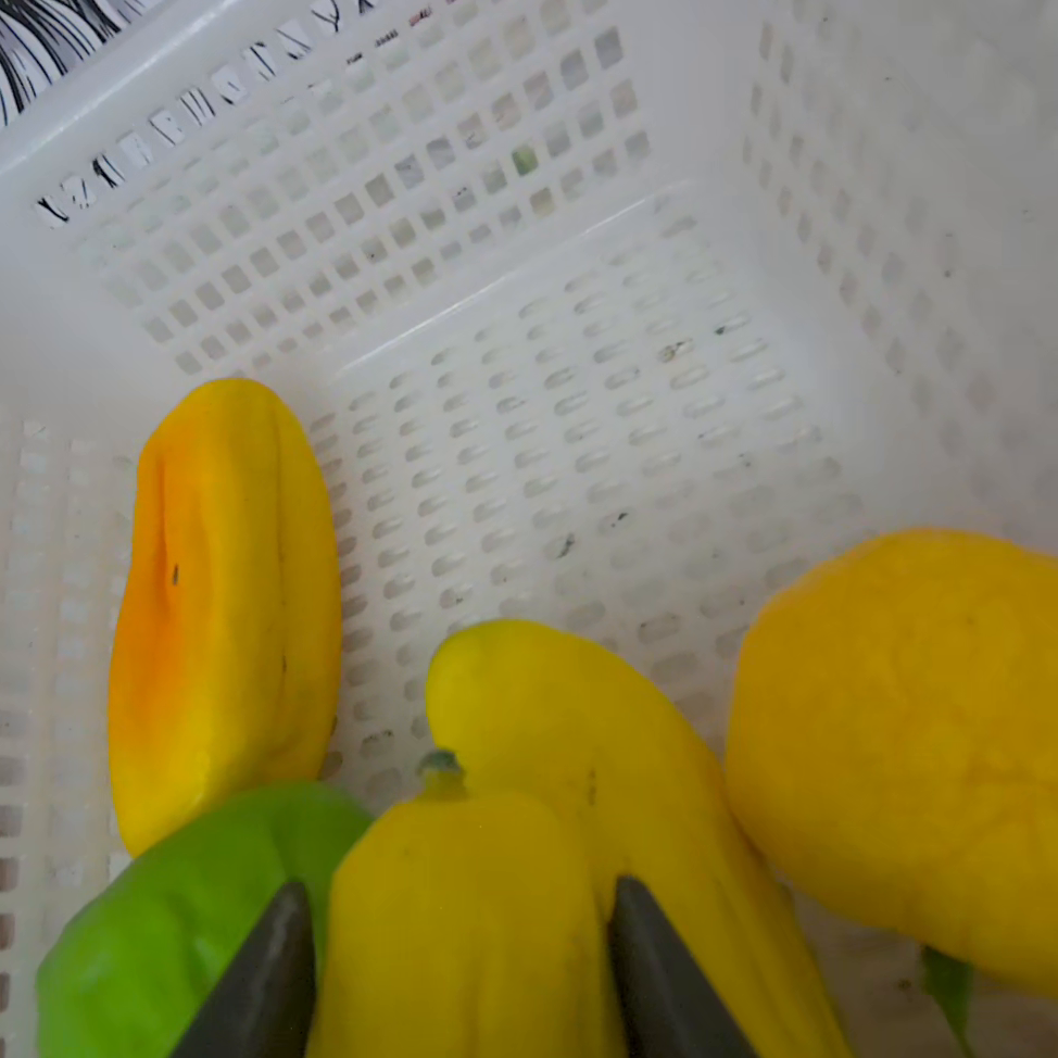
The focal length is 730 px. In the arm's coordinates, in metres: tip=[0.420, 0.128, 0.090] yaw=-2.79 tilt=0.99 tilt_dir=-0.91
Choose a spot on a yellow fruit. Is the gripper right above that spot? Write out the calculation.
Yellow fruit: at (465, 941)
Where the gripper would land: (451, 922)
Error right in the image ≈ 0.010 m
Error up in the image ≈ -0.002 m
Image right, in the arm's axes = (cos(yaw), sin(yaw)) = (cos(-2.79), sin(-2.79)) = (-0.939, -0.344)
Image up, in the arm's axes = (-sin(yaw), cos(yaw)) = (0.344, -0.939)
Move = error right × image right + error up × image up = 0.010 × (-0.939, -0.344) + (-0.002) × (0.344, -0.939) = (-0.010, -0.002) m
New position = tip + move = (0.420, 0.128) + (-0.010, -0.002) = (0.410, 0.126) m
Length of the move = √((-0.010)² + (-0.002)²) = 0.010 m
Lined up (within 0.02 m)? 0.010 < 0.02, so yes
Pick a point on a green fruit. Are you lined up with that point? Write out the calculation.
Green fruit: at (172, 941)
Where the gripper would land: (451, 922)
Error right in the image ≈ -0.058 m
Error up in the image ≈ -0.004 m
Image right, in the arm's axes = (cos(yaw), sin(yaw)) = (cos(-2.79), sin(-2.79)) = (-0.939, -0.344)
Image up, in the arm's axes = (-sin(yaw), cos(yaw)) = (0.344, -0.939)
Move = error right × image right + error up × image up = -0.058 × (-0.939, -0.344) + (-0.004) × (0.344, -0.939) = (0.053, 0.024) m
New position = tip + move = (0.420, 0.128) + (0.053, 0.024) = (0.473, 0.152) m
Length of the move = √(0.053² + 0.024²) = 0.058 m
Lined up (within 0.02 m)? 0.058 ≥ 0.02, so no
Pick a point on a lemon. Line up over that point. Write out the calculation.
Lemon: at (983, 772)
Where the gripper would land: (451, 922)
Error right in the image ≈ 0.066 m
Error up in the image ≈ 0.015 m
Image right, in the arm's axes = (cos(yaw), sin(yaw)) = (cos(-2.79), sin(-2.79)) = (-0.939, -0.344)
Image up, in the arm's axes = (-sin(yaw), cos(yaw)) = (0.344, -0.939)
Move = error right × image right + error up × image up = 0.066 × (-0.939, -0.344) + 0.015 × (0.344, -0.939) = (-0.057, -0.037) m
New position = tip + move = (0.420, 0.128) + (-0.057, -0.037) = (0.363, 0.091) m
Length of the move = √((-0.057)² + (-0.037)²) = 0.068 m
Lined up before the move (within 0.02 m)? 0.068 ≥ 0.02, so no
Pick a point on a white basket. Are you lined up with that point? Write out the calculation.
White basket: at (454, 151)
Where the gripper would land: (451, 922)
Error right in the image ≈ -0.016 m
Error up in the image ≈ 0.183 m
Image right, in the arm's axes = (cos(yaw), sin(yaw)) = (cos(-2.79), sin(-2.79)) = (-0.939, -0.344)
Image up, in the arm's axes = (-sin(yaw), cos(yaw)) = (0.344, -0.939)
Move = error right × image right + error up × image up = -0.016 × (-0.939, -0.344) + 0.183 × (0.344, -0.939) = (0.078, -0.166) m
New position = tip + move = (0.420, 0.128) + (0.078, -0.166) = (0.498, -0.038) m
Length of the move = √(0.078² + (-0.166)²) = 0.183 m
Lined up (within 0.02 m)? 0.183 ≥ 0.02, so no
